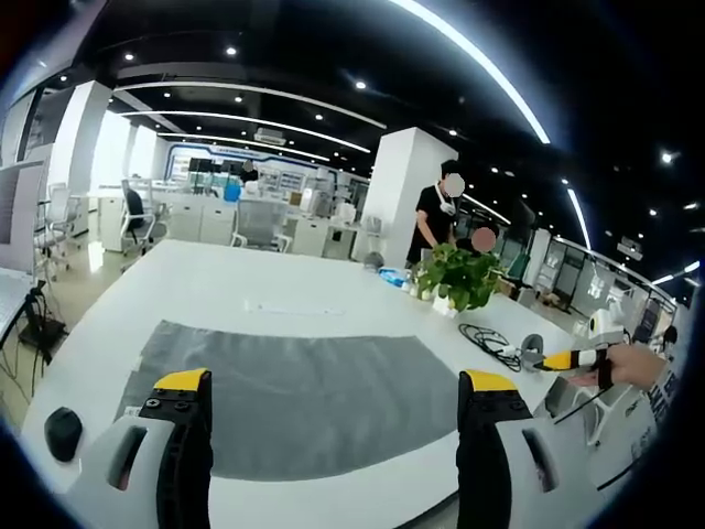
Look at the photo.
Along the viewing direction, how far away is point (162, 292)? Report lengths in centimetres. 51.8 centimetres.
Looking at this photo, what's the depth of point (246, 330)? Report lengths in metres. Close to 0.509 metres.
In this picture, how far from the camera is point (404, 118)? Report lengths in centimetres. Around 329.1 centimetres.
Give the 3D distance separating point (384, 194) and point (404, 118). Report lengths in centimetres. Roughly 144.3 centimetres.
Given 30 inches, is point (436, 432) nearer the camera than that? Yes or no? yes
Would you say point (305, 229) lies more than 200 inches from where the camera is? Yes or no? no
